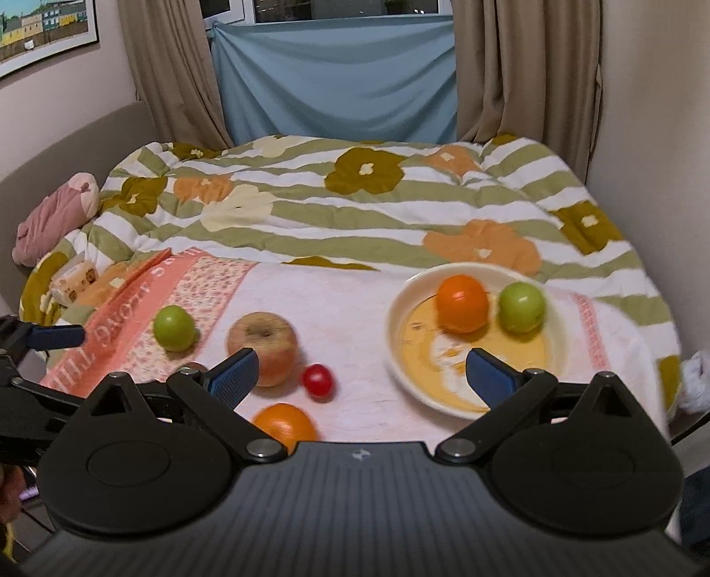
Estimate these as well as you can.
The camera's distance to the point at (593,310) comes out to 0.344 m.
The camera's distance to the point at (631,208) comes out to 0.884 m.
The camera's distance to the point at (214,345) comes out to 0.356 m.
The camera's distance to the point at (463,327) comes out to 0.319 m.
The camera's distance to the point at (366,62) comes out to 1.271 m.
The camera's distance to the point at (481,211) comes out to 0.827 m.
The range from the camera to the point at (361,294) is 0.405 m.
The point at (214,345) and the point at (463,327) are 0.278 m apart.
